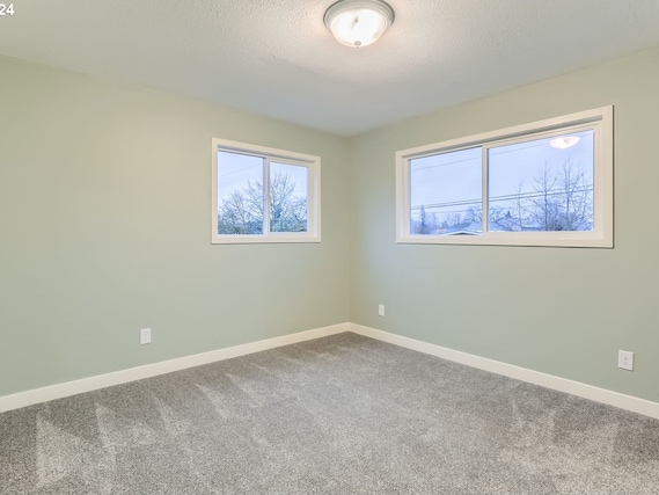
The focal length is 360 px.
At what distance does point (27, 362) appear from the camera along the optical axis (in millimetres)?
2462

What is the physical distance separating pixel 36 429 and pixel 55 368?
532 millimetres

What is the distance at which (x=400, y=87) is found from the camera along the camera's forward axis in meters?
2.88

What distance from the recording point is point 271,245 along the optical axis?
12.2 ft

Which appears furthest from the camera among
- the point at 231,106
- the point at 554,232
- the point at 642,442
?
the point at 231,106

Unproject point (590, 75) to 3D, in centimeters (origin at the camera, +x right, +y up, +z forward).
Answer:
(183, 120, 251)

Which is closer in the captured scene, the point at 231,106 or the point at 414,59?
the point at 414,59

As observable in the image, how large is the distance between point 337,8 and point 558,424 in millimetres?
2685

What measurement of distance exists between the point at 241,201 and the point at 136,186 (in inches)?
38.6

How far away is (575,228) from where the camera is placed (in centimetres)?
269

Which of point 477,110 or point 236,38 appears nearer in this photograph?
point 236,38

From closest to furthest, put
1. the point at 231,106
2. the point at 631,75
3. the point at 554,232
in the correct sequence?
the point at 631,75, the point at 554,232, the point at 231,106

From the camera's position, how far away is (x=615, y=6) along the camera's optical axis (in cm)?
185

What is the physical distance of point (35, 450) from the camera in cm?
191

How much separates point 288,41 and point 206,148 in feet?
4.60

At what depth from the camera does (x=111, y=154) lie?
2.76 m

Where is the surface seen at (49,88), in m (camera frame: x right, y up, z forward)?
(-1.94, 1.10, 2.51)

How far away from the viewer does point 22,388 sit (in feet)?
8.00

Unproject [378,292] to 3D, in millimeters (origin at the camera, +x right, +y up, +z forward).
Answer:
(549, -510, 4070)

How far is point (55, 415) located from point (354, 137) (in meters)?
3.71

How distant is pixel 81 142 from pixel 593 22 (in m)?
3.37

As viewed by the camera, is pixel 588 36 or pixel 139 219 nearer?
pixel 588 36

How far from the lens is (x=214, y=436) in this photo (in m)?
2.05
